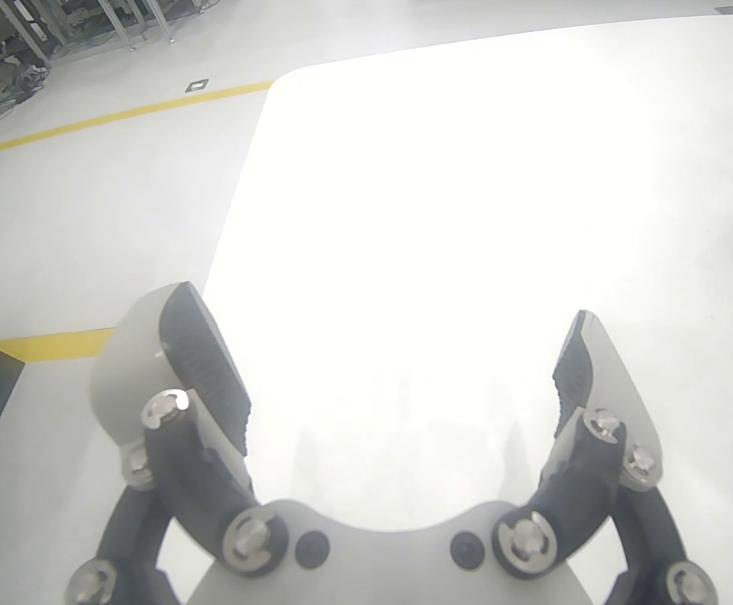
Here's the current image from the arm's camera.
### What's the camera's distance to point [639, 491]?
About 0.07 metres.

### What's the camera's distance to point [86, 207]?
About 1.75 metres.

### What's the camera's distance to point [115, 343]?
About 0.09 metres.

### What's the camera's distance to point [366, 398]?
About 0.22 metres.

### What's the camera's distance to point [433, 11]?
About 2.20 metres.

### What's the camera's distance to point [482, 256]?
About 0.26 metres.

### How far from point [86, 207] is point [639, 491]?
About 2.22 metres.

